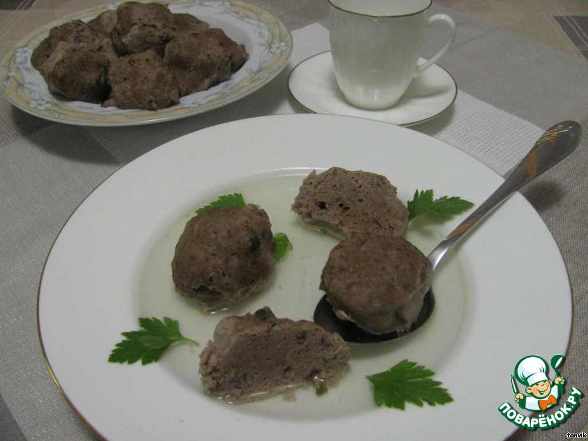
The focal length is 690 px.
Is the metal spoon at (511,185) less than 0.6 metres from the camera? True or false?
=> True.
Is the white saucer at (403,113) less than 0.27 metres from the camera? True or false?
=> False.
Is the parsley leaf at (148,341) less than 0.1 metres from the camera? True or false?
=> False.
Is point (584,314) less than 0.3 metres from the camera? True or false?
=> False.
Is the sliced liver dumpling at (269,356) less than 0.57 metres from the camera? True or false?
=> True.
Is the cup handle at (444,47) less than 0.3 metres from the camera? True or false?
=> False.
